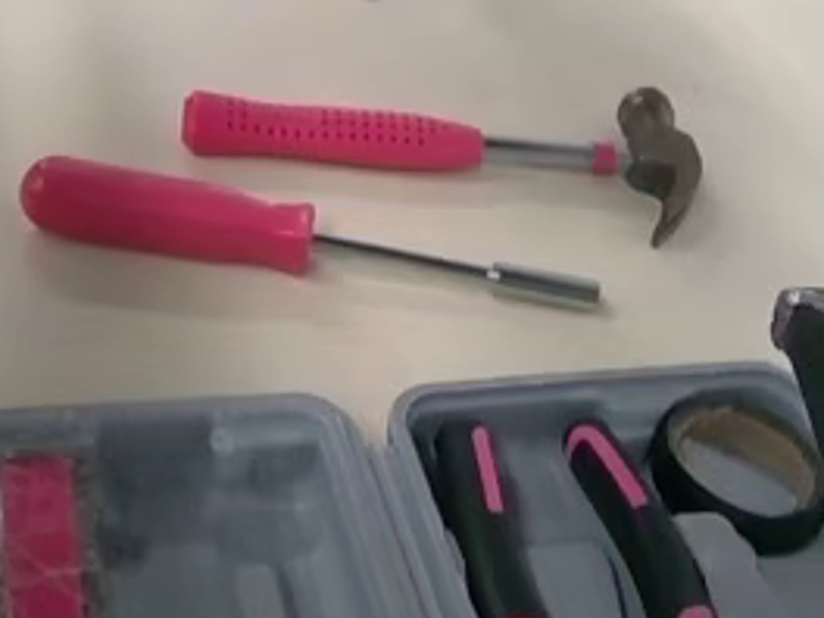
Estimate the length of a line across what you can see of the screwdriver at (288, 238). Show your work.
True size ≈ 17.4 cm
Endpoints: (22, 189), (602, 296)
Size in the image = √((602 − 22)² + (296 − 189)²) = 590 px
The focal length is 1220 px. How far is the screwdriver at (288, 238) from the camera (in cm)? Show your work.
Depth = focal length × true size ÷ size in the image = 1220 × 17.4 ÷ 590 = 36.0 cm
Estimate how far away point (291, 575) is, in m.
0.266
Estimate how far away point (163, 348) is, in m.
0.332
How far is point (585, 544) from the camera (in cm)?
28.3
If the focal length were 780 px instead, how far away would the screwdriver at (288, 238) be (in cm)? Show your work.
Depth = focal length × true size ÷ size in the image = 780 × 17.4 ÷ 590 = 23.0 cm
